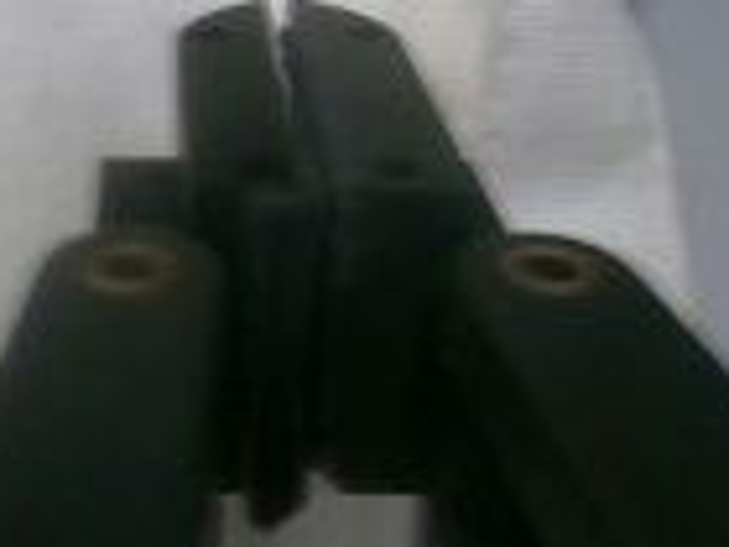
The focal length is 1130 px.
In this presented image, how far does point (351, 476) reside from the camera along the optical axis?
88mm

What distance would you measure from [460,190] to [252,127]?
0.69 inches

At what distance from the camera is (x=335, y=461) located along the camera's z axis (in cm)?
8.8

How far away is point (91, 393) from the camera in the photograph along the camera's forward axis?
0.067 m

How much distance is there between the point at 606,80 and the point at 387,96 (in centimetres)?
2.3

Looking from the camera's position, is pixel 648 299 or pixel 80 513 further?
pixel 648 299

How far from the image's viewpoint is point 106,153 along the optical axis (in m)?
0.100

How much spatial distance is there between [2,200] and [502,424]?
0.160 ft

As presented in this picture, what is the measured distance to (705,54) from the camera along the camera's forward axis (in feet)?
0.547

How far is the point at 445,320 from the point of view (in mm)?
84

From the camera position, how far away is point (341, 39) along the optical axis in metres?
0.101

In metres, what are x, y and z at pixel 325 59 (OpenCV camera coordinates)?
(-0.004, -0.019, 0.098)

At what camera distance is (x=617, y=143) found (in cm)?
10.8

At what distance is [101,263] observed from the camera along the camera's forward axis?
0.080 meters

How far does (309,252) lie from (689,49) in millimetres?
100

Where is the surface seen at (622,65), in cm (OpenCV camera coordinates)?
(2.3, -1.9, 10.8)

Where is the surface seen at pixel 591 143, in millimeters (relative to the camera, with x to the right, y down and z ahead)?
(20, -12, 107)
